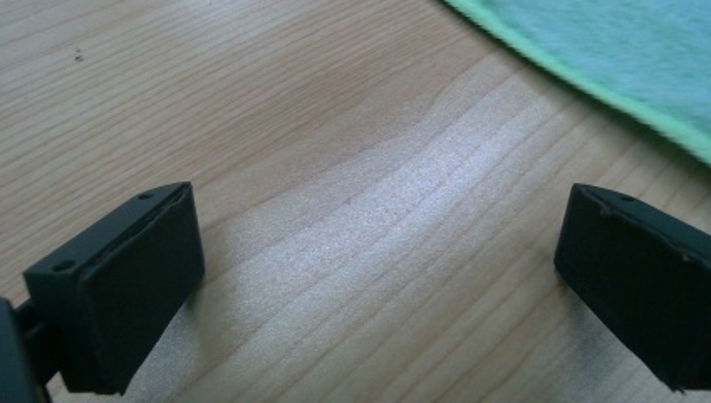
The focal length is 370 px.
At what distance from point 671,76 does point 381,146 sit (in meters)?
0.104

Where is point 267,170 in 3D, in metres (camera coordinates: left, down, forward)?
(0.026, -0.009, 0.107)

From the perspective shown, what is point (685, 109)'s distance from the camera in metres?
0.117

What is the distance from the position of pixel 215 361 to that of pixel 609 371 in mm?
95

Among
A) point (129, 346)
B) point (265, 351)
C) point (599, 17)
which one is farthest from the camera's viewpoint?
point (599, 17)

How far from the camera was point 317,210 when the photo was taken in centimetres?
10.3

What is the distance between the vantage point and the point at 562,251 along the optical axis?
90 millimetres

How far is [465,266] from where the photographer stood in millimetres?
97

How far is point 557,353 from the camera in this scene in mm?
89

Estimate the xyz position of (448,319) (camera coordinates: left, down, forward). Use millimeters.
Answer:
(-23, 30, 92)

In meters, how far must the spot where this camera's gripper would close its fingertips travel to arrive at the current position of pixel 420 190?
0.012

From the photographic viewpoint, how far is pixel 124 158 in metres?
0.108

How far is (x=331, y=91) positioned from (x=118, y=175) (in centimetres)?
6.9

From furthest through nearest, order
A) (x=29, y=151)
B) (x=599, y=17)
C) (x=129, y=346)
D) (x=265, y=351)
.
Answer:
(x=599, y=17)
(x=29, y=151)
(x=265, y=351)
(x=129, y=346)

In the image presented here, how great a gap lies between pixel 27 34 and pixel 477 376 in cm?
17.9

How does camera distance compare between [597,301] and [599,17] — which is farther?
[599,17]

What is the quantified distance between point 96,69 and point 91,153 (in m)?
0.033

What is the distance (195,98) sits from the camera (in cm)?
11.7

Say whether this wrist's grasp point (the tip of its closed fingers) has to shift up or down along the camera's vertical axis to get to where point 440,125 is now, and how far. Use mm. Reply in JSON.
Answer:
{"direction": "up", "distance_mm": 26}

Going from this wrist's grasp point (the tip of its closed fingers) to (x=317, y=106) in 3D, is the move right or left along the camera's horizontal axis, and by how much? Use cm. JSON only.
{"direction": "left", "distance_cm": 2.2}

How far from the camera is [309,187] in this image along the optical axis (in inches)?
4.14

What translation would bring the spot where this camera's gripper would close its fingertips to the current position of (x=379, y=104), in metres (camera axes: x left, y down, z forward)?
(0.002, -0.033, 0.005)

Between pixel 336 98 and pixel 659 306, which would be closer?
pixel 659 306

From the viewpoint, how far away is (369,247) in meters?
0.099

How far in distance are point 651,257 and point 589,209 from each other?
1.5cm

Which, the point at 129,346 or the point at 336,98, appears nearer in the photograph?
the point at 129,346

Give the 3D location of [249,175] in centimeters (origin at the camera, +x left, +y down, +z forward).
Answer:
(3.1, -0.8, 10.6)
